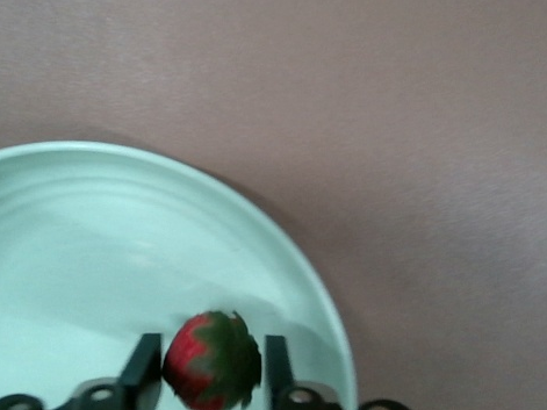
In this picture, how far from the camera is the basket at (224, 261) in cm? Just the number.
No basket visible.
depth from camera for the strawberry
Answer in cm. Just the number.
13.5
